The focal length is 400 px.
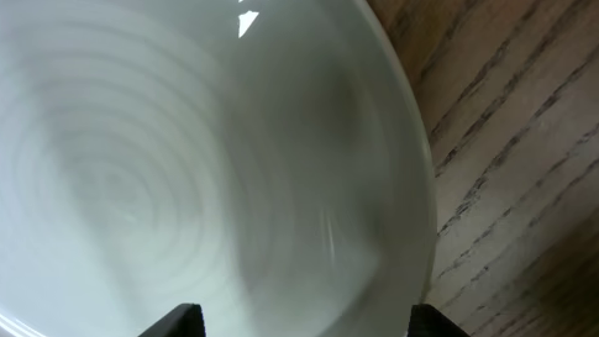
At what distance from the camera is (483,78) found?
9.5 cm

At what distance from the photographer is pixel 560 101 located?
3.73 inches

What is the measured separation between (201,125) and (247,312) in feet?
0.216

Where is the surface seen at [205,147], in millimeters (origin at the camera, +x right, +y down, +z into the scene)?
(-26, -6, 113)

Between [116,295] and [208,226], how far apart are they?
0.049m

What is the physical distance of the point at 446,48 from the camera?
0.308 feet

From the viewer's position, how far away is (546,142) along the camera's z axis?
0.099 m

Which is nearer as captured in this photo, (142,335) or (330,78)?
(142,335)

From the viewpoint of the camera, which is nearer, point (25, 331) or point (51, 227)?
point (51, 227)

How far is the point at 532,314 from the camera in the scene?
0.390 feet

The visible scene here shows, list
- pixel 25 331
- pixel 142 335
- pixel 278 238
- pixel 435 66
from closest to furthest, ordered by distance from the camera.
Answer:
pixel 142 335 < pixel 435 66 < pixel 278 238 < pixel 25 331

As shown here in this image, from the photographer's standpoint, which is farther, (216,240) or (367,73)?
(216,240)

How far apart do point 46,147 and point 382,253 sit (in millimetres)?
106

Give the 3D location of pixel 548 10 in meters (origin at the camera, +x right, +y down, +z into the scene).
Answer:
(0.054, -0.034, 0.088)

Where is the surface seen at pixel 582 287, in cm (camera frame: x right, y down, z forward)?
(8.1, 3.4, 11.3)

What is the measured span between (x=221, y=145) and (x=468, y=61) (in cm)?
6.6

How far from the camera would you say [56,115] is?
0.115 meters

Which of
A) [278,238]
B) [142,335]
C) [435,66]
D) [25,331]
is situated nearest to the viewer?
[142,335]

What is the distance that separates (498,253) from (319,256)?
0.051 m

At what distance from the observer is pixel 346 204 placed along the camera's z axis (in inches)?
4.43

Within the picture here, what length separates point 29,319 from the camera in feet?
0.495

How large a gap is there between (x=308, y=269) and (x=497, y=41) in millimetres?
80

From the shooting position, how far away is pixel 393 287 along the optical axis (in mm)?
120
